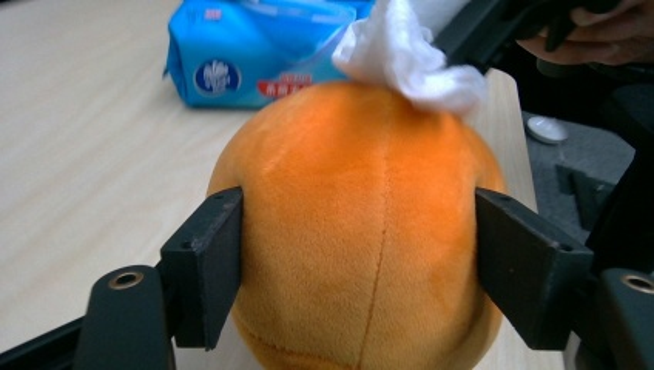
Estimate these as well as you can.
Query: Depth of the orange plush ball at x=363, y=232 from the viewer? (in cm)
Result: About 7.5 cm.
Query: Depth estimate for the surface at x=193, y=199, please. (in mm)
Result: About 218 mm.
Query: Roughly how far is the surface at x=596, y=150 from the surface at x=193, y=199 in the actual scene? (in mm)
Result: About 1731 mm.
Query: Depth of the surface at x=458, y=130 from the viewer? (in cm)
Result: About 9.1 cm.
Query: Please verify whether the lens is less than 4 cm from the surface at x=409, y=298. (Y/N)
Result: N.
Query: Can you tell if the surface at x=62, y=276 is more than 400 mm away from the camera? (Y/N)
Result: N.
